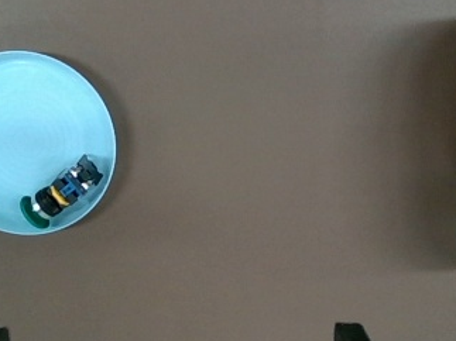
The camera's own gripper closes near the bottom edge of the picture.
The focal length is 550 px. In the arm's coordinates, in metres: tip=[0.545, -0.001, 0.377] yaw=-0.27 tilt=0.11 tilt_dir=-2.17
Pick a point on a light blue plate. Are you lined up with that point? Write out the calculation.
Light blue plate: at (16, 119)
Where the gripper would land: (213, 118)
Gap right in the picture ~ -0.198 m
Gap up in the picture ~ 0.002 m
Picture right, in the arm's axes = (cos(yaw), sin(yaw)) = (cos(-0.27), sin(-0.27)) = (0.964, -0.267)
Picture up, in the arm's axes = (-sin(yaw), cos(yaw)) = (0.267, 0.964)
Move = gap right * picture right + gap up * picture up = -0.198 * (0.964, -0.267) + 0.002 * (0.267, 0.964) = (-0.190, 0.055) m
New position = tip + move = (0.545, -0.001) + (-0.190, 0.055) = (0.355, 0.054) m
Distance to move = sqrt((-0.190)**2 + 0.055**2) = 0.198 m
Lined up (within 0.02 m)? 0.198 >= 0.02, so no
